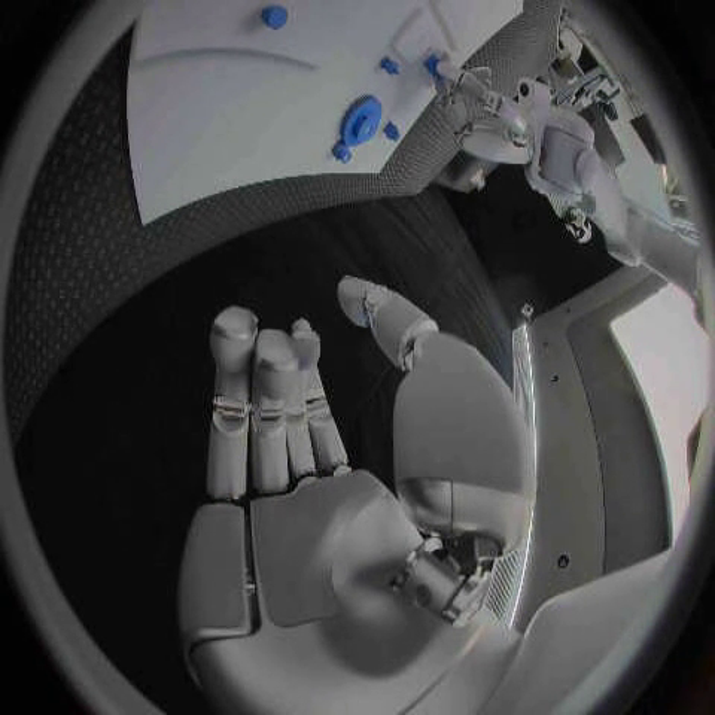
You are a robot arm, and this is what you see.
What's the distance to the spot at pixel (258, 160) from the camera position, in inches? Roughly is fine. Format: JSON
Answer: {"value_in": 6}
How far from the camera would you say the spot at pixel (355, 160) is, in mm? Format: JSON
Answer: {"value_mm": 263}
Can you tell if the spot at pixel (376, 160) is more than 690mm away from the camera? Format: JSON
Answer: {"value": false}
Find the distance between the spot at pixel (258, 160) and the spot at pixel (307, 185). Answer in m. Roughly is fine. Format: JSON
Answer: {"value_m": 0.11}
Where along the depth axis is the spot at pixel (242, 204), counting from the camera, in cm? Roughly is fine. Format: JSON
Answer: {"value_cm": 19}
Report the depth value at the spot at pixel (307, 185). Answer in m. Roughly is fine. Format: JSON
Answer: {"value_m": 0.25}
